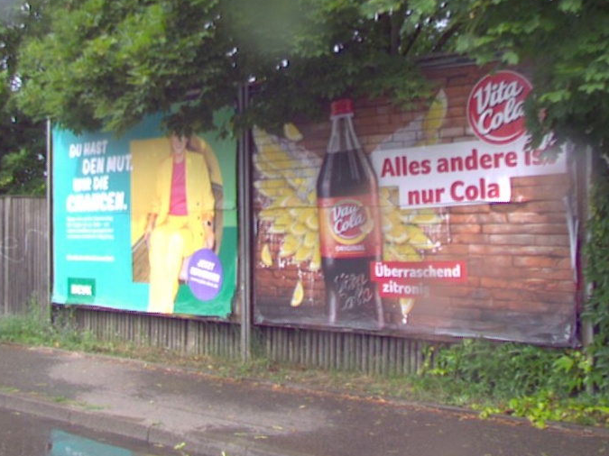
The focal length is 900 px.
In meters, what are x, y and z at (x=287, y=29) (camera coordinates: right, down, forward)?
(-0.15, -1.59, 7.46)

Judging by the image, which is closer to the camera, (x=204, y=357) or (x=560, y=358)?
(x=560, y=358)

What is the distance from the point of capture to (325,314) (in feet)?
30.4

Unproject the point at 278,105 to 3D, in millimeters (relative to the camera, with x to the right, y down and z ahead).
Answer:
(-263, -1122, 8484)

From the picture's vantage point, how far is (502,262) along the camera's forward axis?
815cm

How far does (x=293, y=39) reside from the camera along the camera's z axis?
850 centimetres

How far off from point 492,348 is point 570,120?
7.89 ft

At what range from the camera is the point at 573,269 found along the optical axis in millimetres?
7747

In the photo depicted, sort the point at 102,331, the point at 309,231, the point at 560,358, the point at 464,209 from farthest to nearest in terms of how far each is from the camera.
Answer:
the point at 102,331, the point at 309,231, the point at 464,209, the point at 560,358

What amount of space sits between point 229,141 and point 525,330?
3.89m

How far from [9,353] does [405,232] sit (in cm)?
530

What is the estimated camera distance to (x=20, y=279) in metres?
12.9

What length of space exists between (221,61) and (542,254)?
3.14m

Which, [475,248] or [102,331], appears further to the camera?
[102,331]

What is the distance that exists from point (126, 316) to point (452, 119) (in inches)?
202

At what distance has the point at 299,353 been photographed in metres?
9.67

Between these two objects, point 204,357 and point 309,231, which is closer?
point 309,231

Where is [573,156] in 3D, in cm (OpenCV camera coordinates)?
(221, -58, 781)

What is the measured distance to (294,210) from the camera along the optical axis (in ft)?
31.2

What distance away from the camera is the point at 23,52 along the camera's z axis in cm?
1375

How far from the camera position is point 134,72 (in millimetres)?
7632

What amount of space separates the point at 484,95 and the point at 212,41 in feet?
8.19

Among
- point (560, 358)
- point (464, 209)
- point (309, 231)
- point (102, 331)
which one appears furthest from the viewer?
point (102, 331)
